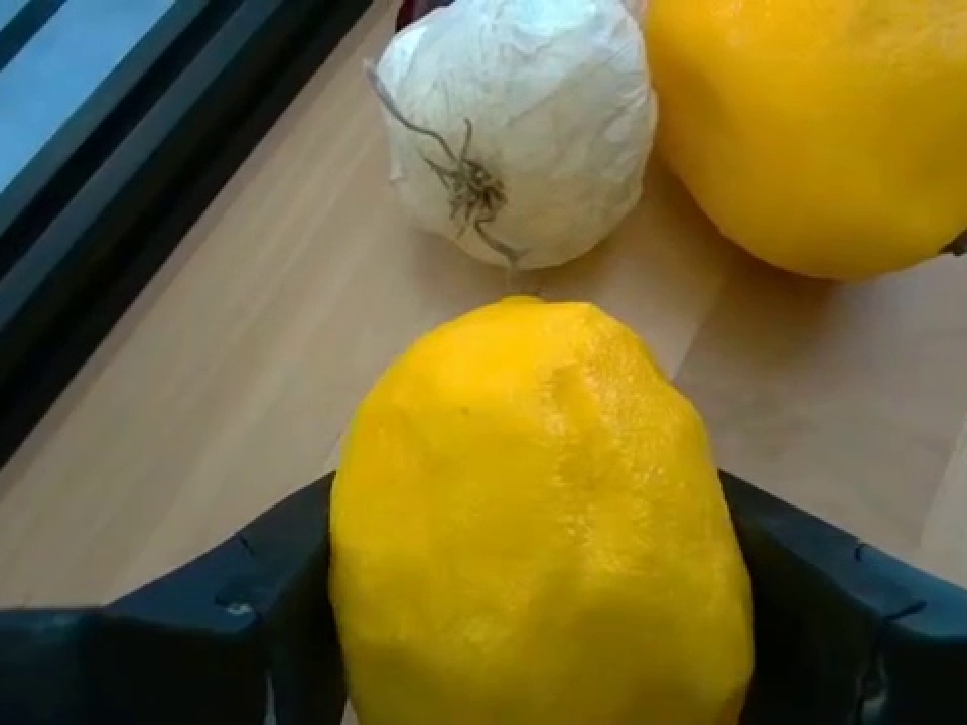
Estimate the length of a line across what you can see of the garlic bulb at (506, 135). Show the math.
Actual span ≈ 4.1 cm
Edges: (387, 135), (653, 135)
Span in the image = 653 − 387 = 266 px
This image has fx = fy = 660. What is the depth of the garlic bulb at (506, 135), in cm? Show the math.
Distance = focal length × actual span / span in the image = 660 × 4.1 / 266 = 10.2 cm
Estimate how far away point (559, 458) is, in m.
0.068
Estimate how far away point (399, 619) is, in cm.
6.8
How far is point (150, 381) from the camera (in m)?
0.122
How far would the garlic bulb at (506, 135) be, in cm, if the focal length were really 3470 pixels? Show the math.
Distance = focal length × actual span / span in the image = 3470 × 4.1 / 266 = 53.5 cm
